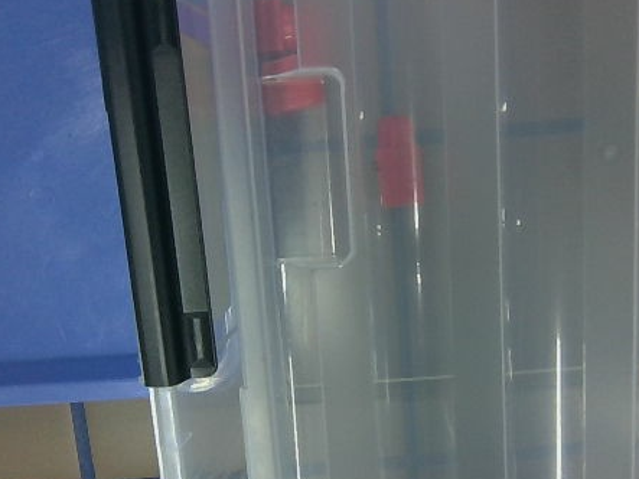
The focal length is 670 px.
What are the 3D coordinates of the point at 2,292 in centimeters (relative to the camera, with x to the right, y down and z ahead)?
(-22.2, 3.7, 48.1)

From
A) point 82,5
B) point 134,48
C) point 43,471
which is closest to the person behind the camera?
point 134,48

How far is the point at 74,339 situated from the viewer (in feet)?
1.583

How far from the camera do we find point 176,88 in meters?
0.297

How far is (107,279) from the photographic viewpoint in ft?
1.564

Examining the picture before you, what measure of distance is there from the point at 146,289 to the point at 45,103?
22.8 cm

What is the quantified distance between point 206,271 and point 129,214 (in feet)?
0.138

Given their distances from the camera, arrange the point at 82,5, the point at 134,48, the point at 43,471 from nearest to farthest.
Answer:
the point at 134,48
the point at 82,5
the point at 43,471

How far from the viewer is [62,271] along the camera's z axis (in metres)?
0.478

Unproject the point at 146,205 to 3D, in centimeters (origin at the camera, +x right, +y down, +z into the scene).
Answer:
(-7.4, -1.4, 29.5)

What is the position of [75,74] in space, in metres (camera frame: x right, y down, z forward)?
(-0.161, -0.109, 0.463)

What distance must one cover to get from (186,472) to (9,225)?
0.815 ft

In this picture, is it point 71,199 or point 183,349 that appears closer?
point 183,349

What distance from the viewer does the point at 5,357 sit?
1.593ft

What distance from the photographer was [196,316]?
0.308 m

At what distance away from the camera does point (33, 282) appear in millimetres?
479

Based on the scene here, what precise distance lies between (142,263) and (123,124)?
59 mm

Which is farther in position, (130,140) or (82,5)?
(82,5)

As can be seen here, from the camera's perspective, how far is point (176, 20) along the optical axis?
29.7 centimetres

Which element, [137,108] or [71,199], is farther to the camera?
[71,199]

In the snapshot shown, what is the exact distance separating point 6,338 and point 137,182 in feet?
0.844

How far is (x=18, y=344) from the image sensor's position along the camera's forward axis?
1.589 feet

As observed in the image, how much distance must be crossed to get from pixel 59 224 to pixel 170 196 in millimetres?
208
